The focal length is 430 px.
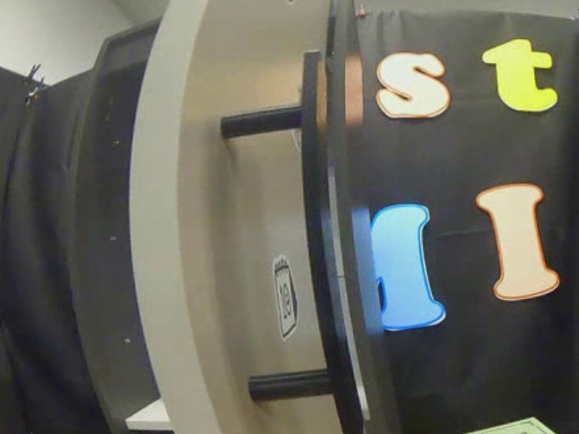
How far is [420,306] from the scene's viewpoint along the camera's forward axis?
808 mm

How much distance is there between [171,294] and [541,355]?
929mm

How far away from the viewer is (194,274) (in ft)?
0.39

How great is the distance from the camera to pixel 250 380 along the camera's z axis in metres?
0.14

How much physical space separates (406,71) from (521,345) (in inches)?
31.09

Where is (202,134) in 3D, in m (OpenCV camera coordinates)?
(-0.030, -0.030, 0.132)

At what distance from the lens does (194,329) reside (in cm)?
11.3

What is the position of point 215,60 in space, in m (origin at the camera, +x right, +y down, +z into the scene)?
(-0.032, -0.062, 0.140)

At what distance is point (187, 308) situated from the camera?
11.2 centimetres

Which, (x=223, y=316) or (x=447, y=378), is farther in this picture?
(x=447, y=378)

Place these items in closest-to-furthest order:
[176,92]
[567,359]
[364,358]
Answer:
1. [176,92]
2. [364,358]
3. [567,359]

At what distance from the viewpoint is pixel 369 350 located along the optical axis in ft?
1.35

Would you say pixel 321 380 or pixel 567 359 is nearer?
pixel 321 380

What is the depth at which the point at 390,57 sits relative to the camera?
0.95m

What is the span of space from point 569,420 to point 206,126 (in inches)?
41.49

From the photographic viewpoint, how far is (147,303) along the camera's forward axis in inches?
4.53

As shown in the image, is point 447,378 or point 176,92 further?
point 447,378

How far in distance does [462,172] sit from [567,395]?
26.00 inches

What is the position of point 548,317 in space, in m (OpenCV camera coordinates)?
(0.567, 0.252, 0.768)

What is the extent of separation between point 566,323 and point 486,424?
0.33 meters

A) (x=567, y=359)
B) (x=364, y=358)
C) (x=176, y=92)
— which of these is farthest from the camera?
(x=567, y=359)

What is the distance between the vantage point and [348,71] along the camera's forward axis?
1.629 feet

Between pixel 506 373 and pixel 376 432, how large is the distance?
554mm
